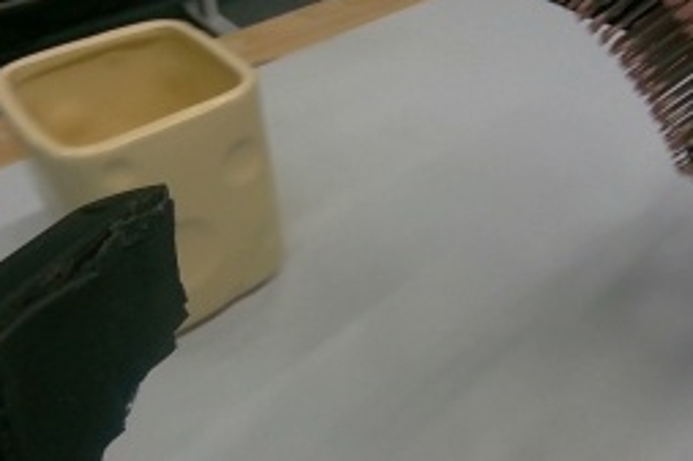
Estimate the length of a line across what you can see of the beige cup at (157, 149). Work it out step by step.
Real span ≈ 12.9 cm
Edges: (95, 37), (239, 294)
Span in the image = √((239 − 95)² + (294 − 37)²) = 295 px
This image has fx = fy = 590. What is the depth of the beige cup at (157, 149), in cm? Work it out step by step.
Distance = focal length × real span / span in the image = 590 × 12.9 / 295 = 25.8 cm
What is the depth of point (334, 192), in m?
0.35
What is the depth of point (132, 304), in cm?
7.7
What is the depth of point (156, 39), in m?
0.27
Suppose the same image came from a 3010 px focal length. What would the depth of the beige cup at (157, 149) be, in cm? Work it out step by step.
Distance = focal length × real span / span in the image = 3010 × 12.9 / 295 = 131.6 cm
